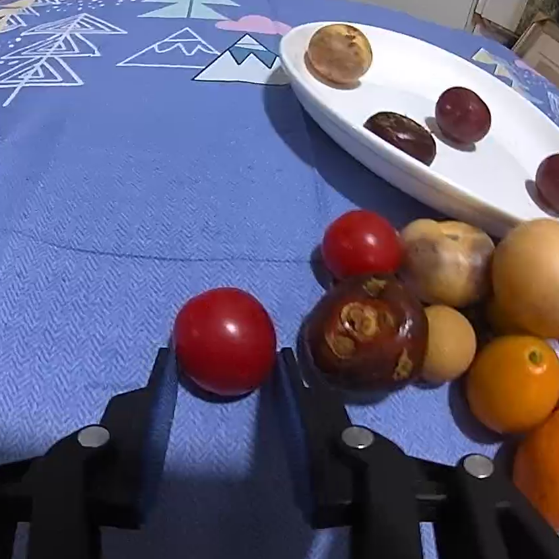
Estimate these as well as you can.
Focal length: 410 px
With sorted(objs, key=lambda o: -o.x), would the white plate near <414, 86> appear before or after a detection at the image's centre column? Before
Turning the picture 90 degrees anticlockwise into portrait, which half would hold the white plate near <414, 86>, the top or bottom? Top
